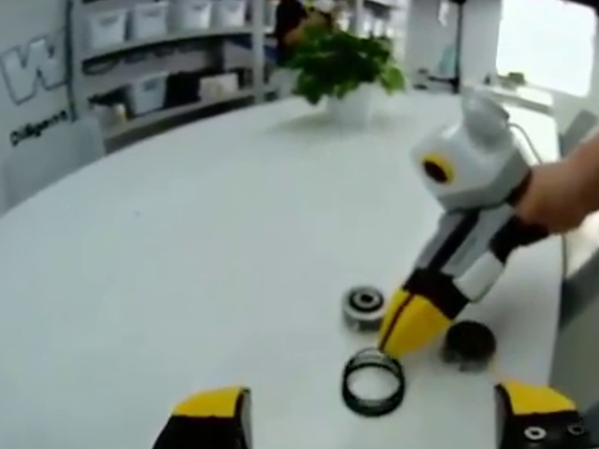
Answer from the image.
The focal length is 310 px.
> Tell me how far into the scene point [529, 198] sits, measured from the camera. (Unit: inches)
About 7.3 inches
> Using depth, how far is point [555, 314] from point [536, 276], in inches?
About 2.4 inches
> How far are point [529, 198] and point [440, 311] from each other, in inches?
About 4.3 inches
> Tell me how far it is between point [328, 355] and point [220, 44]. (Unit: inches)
About 114.5 inches
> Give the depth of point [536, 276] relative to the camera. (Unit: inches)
About 10.7 inches
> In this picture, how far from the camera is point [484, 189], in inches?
About 7.3 inches
